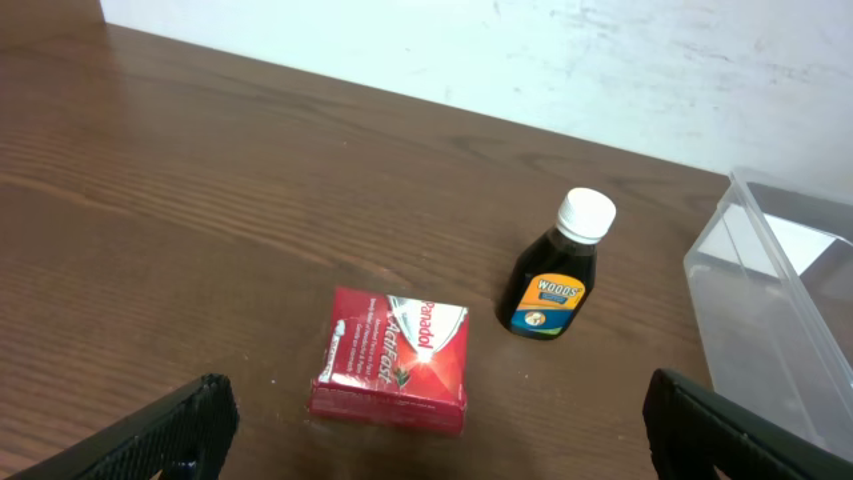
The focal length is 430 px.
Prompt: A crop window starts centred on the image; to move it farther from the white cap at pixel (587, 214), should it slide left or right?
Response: left

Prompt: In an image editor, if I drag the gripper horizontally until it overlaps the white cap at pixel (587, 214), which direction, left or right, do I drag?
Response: right

